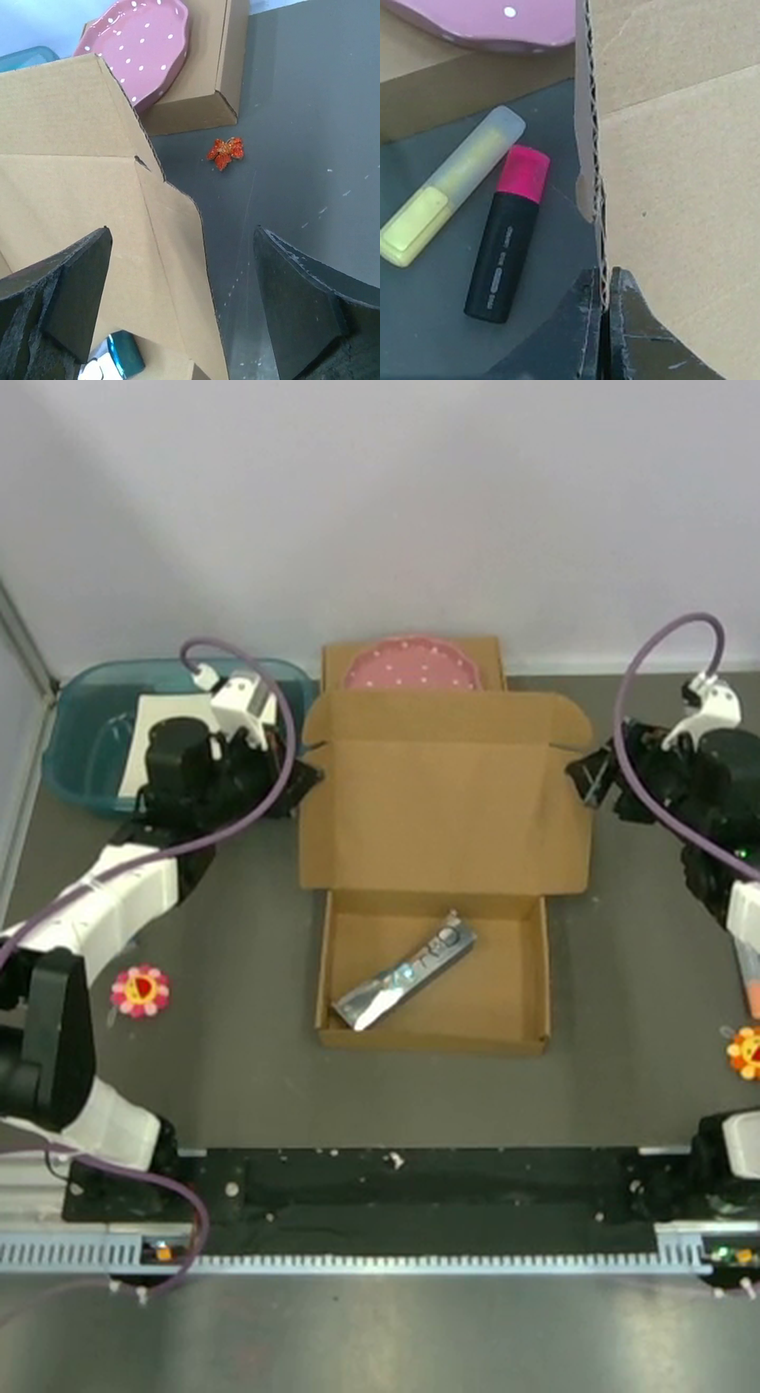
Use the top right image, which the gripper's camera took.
Q: How long is the yellow highlighter seen at <447, 206> from one end to the other? A rough figure will do.
A: 12 centimeters.
Q: Please estimate how far the pink marker seen at <508, 234> lies from the yellow highlighter seen at <447, 206>. A rough figure will do.
A: 4 centimeters.
Q: In this image, is the yellow highlighter seen at <447, 206> narrower than 4 centimeters? Answer yes or no.
A: Yes.
Q: Along the viewing direction, how far away is the pink marker seen at <508, 234>? A rough figure will do.
A: 32 centimeters.
